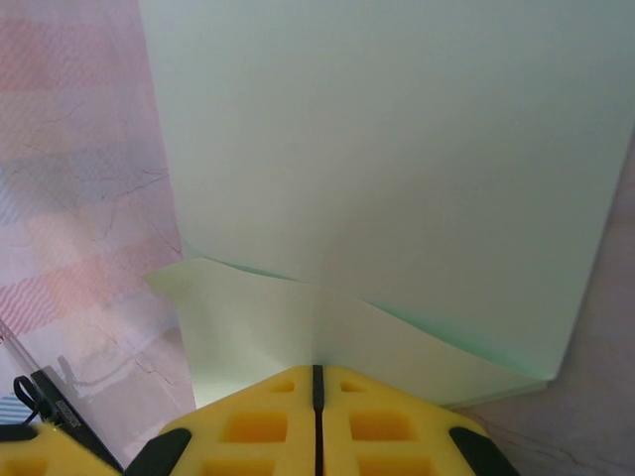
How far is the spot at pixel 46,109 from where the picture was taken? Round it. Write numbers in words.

sixteen centimetres

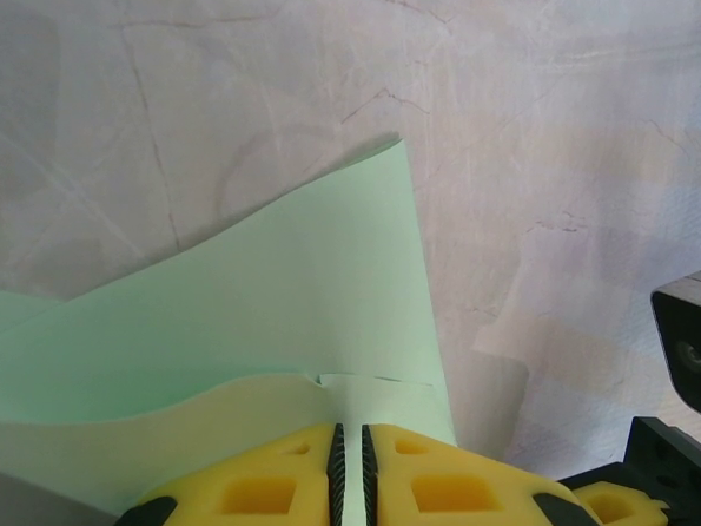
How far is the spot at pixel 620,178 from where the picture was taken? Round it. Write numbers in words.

sixteen centimetres

